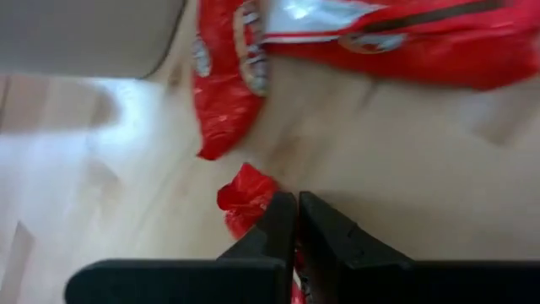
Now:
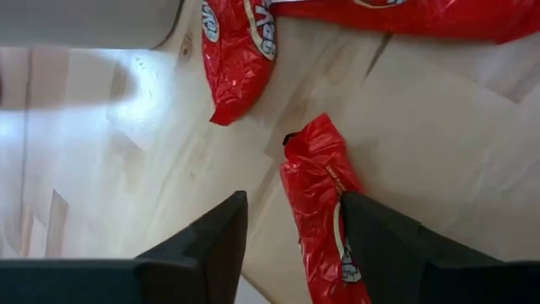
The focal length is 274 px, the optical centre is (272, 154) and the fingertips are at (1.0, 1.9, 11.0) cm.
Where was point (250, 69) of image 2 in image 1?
[239, 105]
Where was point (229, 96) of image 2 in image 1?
[217, 131]
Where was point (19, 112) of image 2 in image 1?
out of view
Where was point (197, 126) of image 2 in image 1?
[182, 159]
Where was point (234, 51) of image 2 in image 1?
[224, 87]
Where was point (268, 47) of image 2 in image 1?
[259, 84]
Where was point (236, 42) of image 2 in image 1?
[227, 79]
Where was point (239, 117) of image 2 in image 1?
[227, 152]
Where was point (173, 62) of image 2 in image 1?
[161, 92]
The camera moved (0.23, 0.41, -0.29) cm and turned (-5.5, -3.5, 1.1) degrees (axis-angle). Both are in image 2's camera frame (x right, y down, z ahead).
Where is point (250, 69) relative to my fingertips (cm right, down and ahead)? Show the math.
In image 1: (239, 105)
Lens distortion: small
With the camera's turn undone = (239, 105) rotated by (5.5, 3.5, -1.1) degrees = (254, 78)
Parallax in y = 78 − 69 = 9 px, too small to triangulate
Estimated depth ≈ 10.2 cm
Right of the camera = (x − centre x) × depth / focal length = (250 − 272) × 10.2 / 274 = -0.8 cm
Down from the camera = (y − centre y) × depth / focal length = (69 − 154) × 10.2 / 274 = -3.2 cm
From the fingertips = (right, down, depth) − fingertips = (-0.8, -3.2, 10.2) − (1.0, 1.9, 11.0) = (-1.8, -5.1, -0.8) cm
Would the fingertips close on that exact spot? no
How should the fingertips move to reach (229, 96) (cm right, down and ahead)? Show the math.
In image 1: (217, 131)
Lens distortion: small
With the camera's turn undone = (217, 131) rotated by (5.5, 3.5, -1.1) degrees = (233, 105)
Parallax in y = 105 − 96 = 9 px, too small to triangulate
Estimated depth ≈ 10.6 cm
Right of the camera = (x − centre x) × depth / focal length = (229 − 272) × 10.6 / 274 = -1.7 cm
Down from the camera = (y − centre y) × depth / focal length = (96 − 154) × 10.6 / 274 = -2.2 cm
From the fingertips = (right, down, depth) − fingertips = (-1.7, -2.2, 10.6) − (1.0, 1.9, 11.0) = (-2.7, -4.1, -0.4) cm
Would the fingertips close on that exact spot? no
